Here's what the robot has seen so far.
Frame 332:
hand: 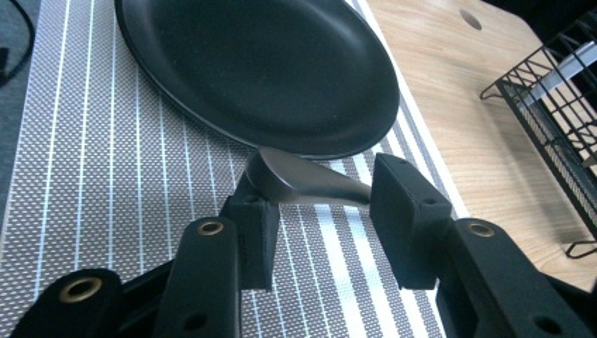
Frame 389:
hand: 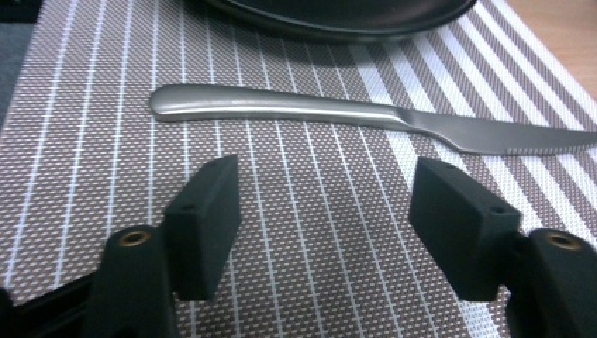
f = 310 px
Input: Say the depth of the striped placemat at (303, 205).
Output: Estimated at 11.8cm.
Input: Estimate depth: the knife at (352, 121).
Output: Depth: 14.2cm.
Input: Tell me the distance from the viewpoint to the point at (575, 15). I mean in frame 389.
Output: 24.5cm, roughly.
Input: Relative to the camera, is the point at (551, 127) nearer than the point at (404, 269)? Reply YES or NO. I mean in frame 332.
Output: NO.
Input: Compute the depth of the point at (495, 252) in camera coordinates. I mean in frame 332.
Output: I'd estimate 6.2cm.
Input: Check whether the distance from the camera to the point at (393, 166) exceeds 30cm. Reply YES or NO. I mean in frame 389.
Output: NO.
